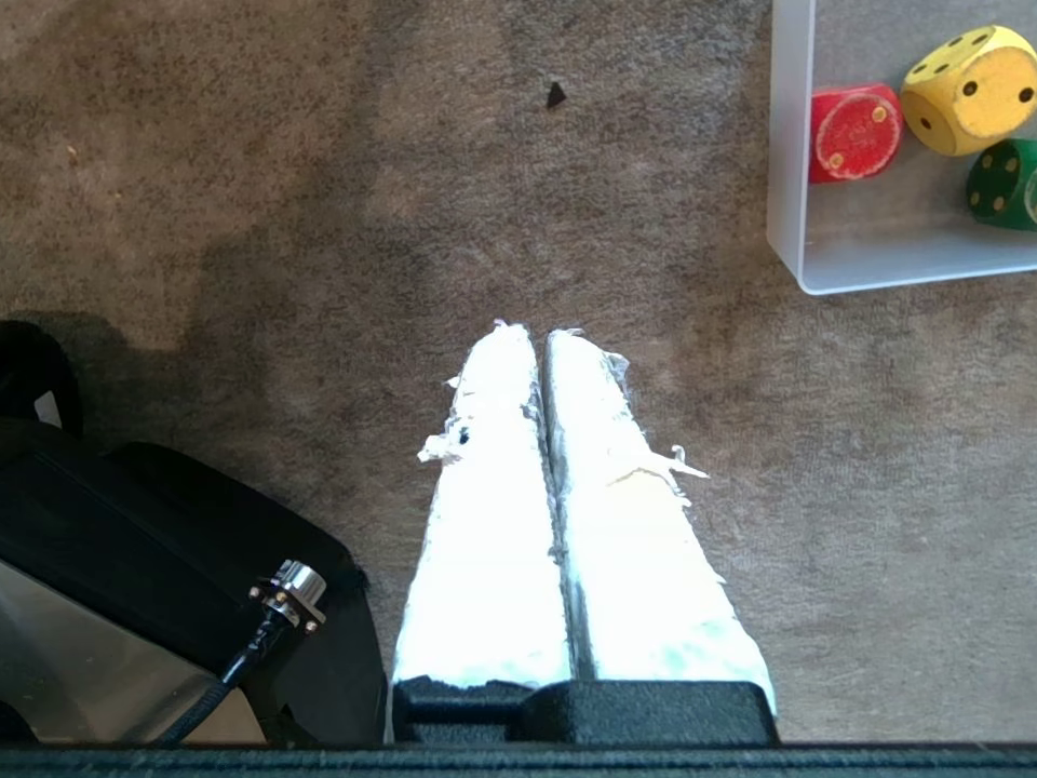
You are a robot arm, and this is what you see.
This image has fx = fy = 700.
On a mirror-reversed display of this view, which side of the red die at x=854, y=131 would the dark green die at x=1036, y=183 show up on, right or left?
left
Which of the red die at x=854, y=131 or the dark green die at x=1036, y=183 would come nearer the other if slid rightward in the camera's view?
the red die
